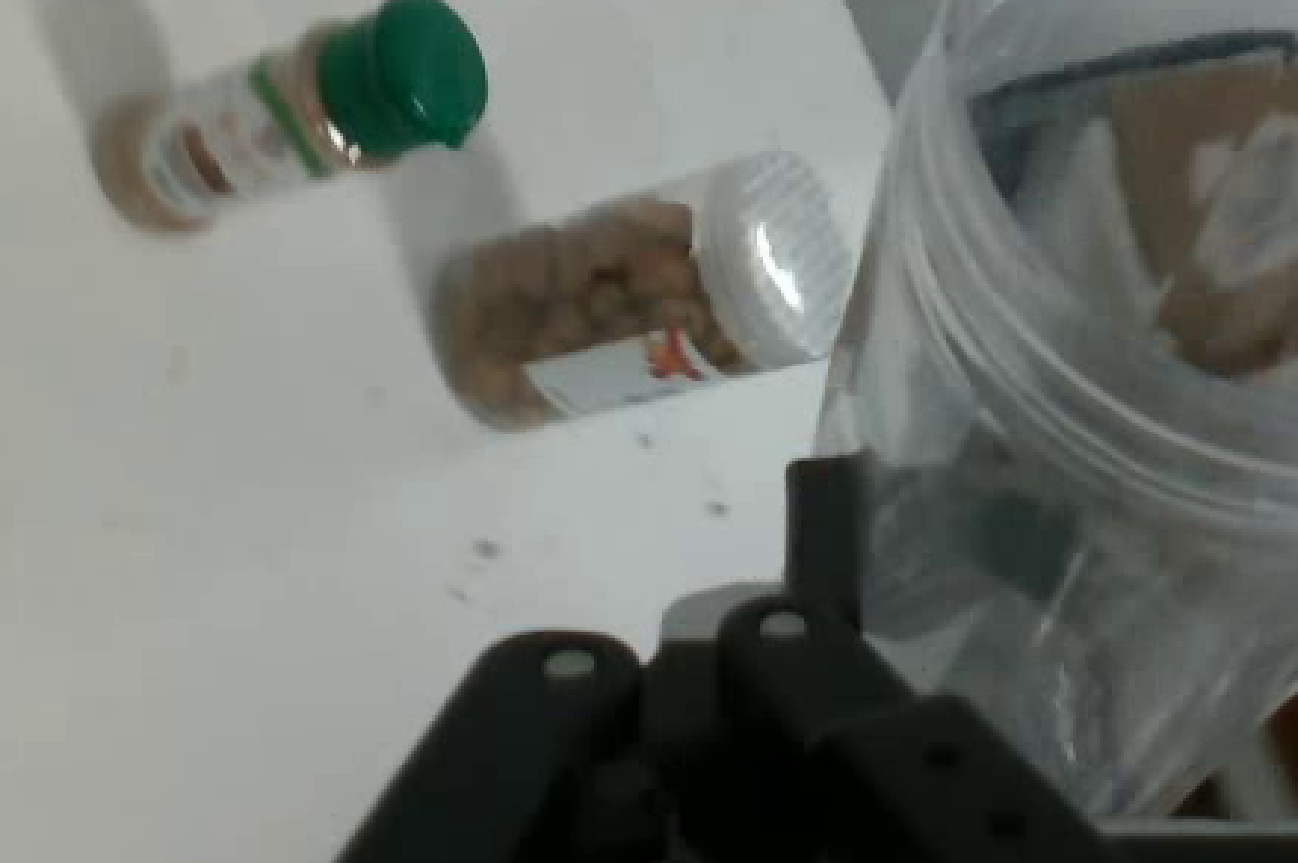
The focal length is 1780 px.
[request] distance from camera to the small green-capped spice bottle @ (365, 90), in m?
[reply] 0.418 m
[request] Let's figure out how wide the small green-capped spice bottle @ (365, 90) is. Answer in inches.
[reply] 1.2 in
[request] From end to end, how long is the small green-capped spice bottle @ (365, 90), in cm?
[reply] 10.5 cm
